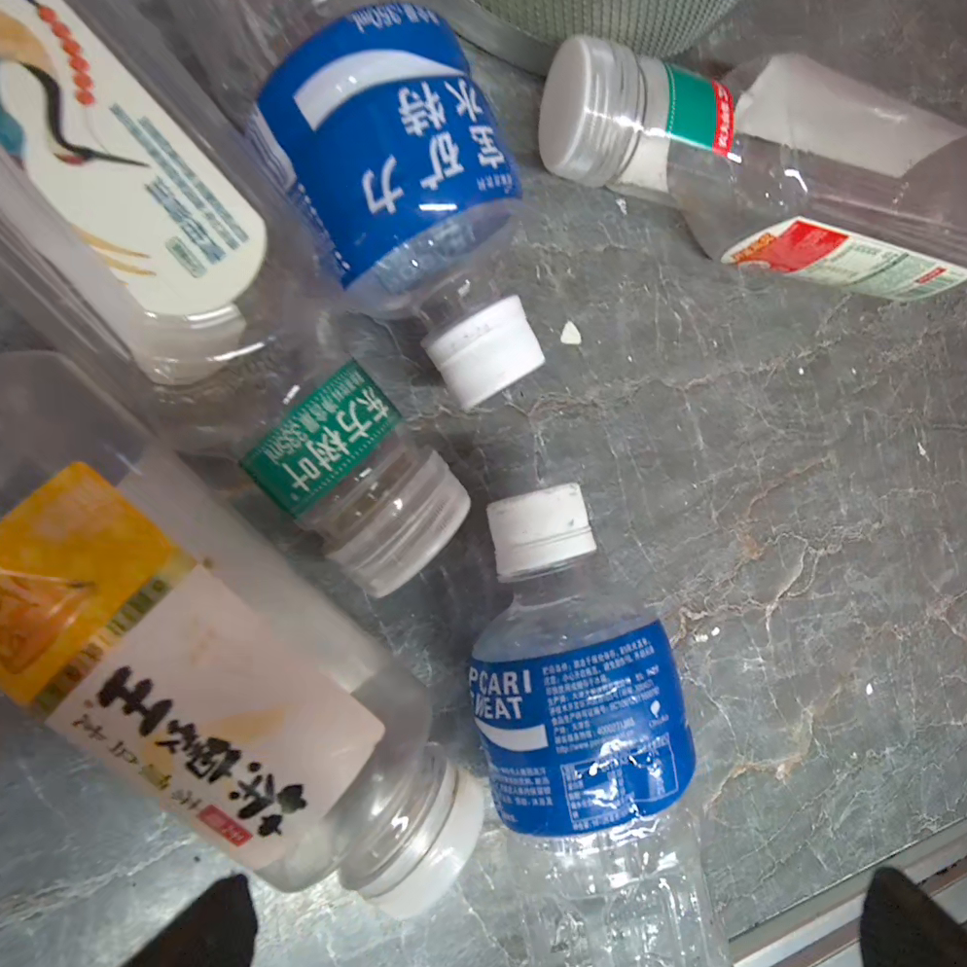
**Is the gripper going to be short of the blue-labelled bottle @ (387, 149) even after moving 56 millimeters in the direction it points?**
yes

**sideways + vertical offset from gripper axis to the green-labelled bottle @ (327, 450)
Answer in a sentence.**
It's 54 millimeters left and 33 millimeters up in the gripper's frame.

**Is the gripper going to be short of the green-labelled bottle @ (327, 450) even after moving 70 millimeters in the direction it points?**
yes

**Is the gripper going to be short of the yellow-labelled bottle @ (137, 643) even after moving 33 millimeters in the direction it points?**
yes

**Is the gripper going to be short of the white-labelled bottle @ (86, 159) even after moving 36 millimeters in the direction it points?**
yes

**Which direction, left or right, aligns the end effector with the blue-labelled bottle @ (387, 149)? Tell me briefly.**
Going by the photo, left.

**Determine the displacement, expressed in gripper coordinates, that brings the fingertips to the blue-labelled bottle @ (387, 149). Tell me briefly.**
Shift 39 millimeters left, 95 millimeters up and 121 millimeters forward.

